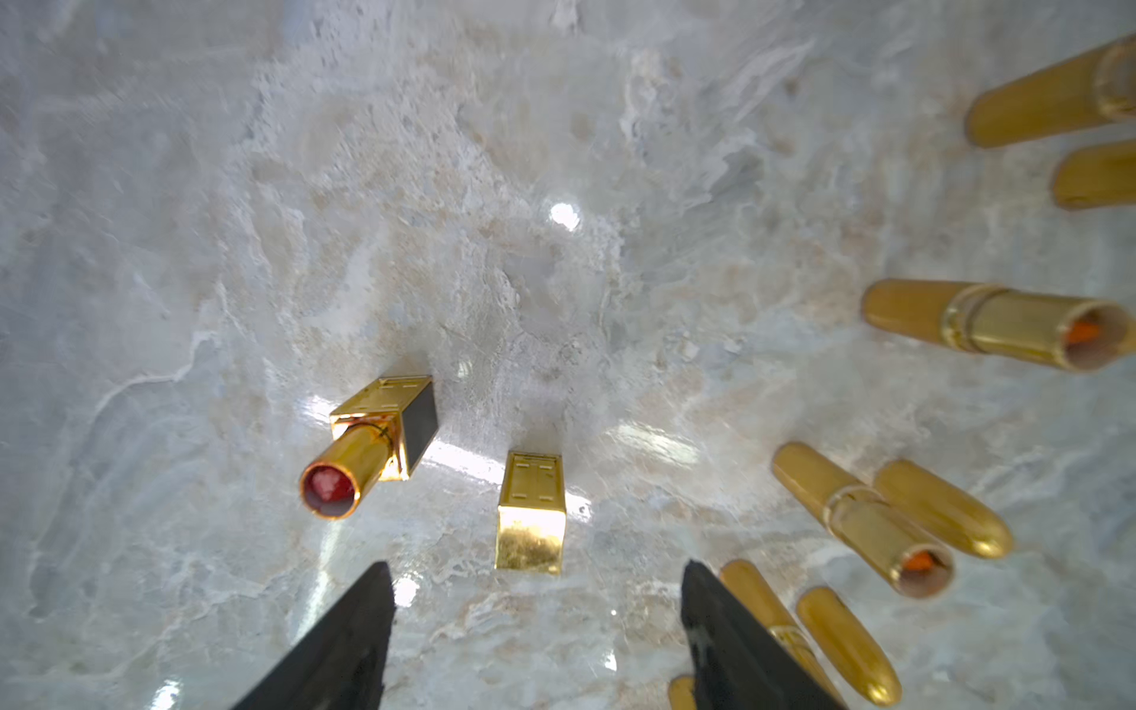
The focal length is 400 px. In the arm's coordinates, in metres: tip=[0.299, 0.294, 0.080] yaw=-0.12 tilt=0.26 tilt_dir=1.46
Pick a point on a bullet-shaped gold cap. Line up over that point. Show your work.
Bullet-shaped gold cap: pixel (842, 637)
Going straight down, the gripper lands at: (546, 491)
Error right in the picture ≈ 0.119 m
Error up in the picture ≈ -0.064 m
Picture right, in the arm's axes = (cos(yaw), sin(yaw)) = (cos(-0.12), sin(-0.12)) = (0.993, -0.120)
Picture up, in the arm's axes = (-sin(yaw), cos(yaw)) = (0.120, 0.993)
Move = error right × picture right + error up × picture up = 0.119 × (0.993, -0.120) + (-0.064) × (0.120, 0.993) = (0.110, -0.078) m
Goal = tip + move = (0.299, 0.294) + (0.110, -0.078) = (0.409, 0.216) m
Distance to move = √(0.110² + (-0.078)²) = 0.135 m
Lined up already (within 0.02 m)? 0.135 ≥ 0.02, so no
